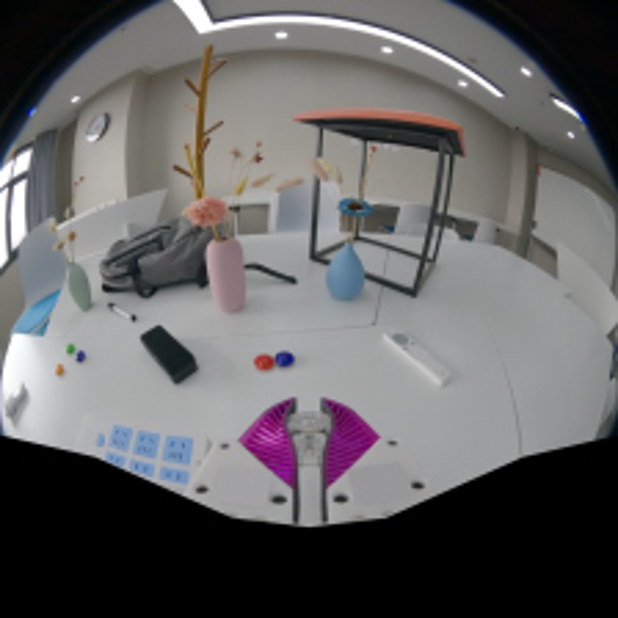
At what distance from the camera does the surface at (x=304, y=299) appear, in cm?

56.0 cm

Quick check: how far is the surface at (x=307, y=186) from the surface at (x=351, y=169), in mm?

1322 mm

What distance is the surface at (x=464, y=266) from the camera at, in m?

0.838 m

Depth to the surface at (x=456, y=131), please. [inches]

12.0 in

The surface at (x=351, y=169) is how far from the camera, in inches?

90.6 in

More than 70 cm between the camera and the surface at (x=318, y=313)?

no

